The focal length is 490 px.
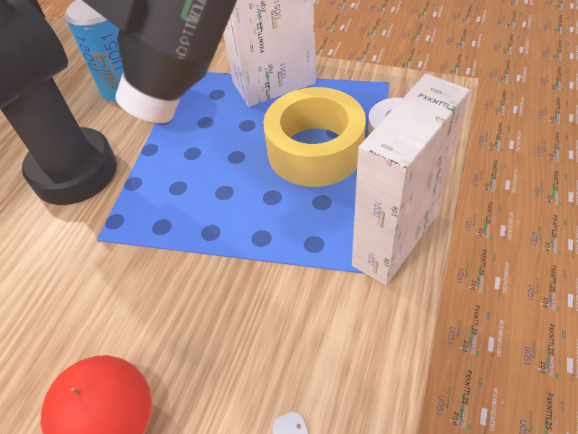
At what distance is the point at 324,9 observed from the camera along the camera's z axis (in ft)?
6.967

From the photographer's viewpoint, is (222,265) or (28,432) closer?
(28,432)

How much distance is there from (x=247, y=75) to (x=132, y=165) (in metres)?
0.177

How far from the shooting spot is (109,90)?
2.116ft

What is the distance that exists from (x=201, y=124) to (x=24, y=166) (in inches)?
8.22

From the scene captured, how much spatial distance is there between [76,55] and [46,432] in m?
0.578

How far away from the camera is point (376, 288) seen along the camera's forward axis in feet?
1.542

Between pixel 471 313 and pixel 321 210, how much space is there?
858 millimetres

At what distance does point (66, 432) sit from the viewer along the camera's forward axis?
34.4 centimetres

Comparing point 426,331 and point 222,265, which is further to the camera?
point 222,265

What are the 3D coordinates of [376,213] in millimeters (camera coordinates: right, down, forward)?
(71, -3, 397)

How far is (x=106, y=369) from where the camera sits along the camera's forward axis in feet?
1.211

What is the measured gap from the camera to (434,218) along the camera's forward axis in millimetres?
514

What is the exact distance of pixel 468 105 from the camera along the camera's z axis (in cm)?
61.5

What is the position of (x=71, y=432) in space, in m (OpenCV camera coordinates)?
(-0.152, 0.150, 0.343)

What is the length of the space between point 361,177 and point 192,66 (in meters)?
0.184

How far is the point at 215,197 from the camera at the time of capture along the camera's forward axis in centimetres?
55.0

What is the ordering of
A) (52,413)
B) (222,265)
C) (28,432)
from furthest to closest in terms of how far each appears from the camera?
1. (222,265)
2. (28,432)
3. (52,413)

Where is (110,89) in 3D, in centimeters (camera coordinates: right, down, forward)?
(-23.4, -16.7, 64.4)

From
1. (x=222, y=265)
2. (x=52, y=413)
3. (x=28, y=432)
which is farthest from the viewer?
(x=222, y=265)

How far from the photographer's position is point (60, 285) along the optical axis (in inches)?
19.59
